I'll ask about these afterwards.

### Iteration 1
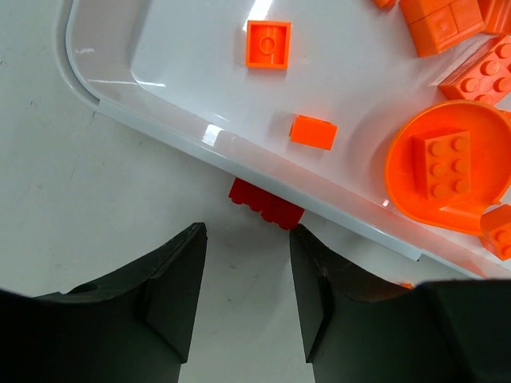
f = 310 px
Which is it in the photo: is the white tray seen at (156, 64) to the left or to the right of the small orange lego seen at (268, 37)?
left
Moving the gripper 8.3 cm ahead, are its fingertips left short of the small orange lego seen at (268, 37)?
no
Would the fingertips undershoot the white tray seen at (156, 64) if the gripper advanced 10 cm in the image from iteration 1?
no

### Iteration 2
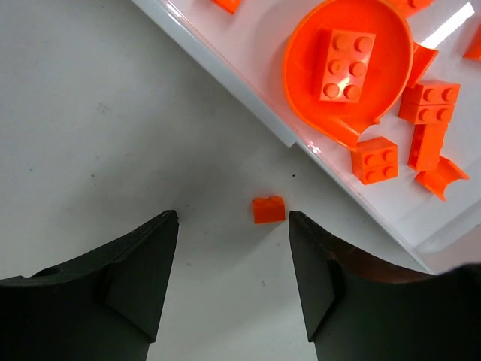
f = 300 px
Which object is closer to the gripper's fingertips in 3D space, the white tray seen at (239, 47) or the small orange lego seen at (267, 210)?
small orange lego
